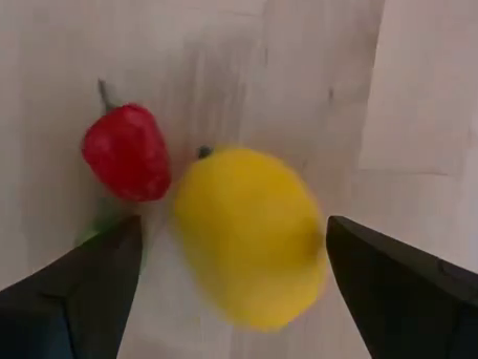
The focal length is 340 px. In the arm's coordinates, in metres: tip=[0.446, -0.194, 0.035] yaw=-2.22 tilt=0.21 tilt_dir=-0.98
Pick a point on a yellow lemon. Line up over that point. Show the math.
Yellow lemon: pixel (252, 236)
Where the gripper would land: (234, 229)
Offset right in the picture ≈ 0.005 m
Offset up in the picture ≈ -0.001 m
Picture right, in the arm's axes = (cos(yaw), sin(yaw)) = (cos(-2.22), sin(-2.22)) = (-0.605, -0.797)
Picture up, in the arm's axes = (-sin(yaw), cos(yaw)) = (0.797, -0.605)
Move = offset right × picture right + offset up × picture up = 0.005 × (-0.605, -0.797) + (-0.001) × (0.797, -0.605) = (-0.004, -0.003) m
Goal = tip + move = (0.446, -0.194) + (-0.004, -0.003) = (0.442, -0.197) m
Distance to move = √((-0.004)² + (-0.003)²) = 0.005 m
Already lined up (within 0.02 m)? 0.005 < 0.02, so yes
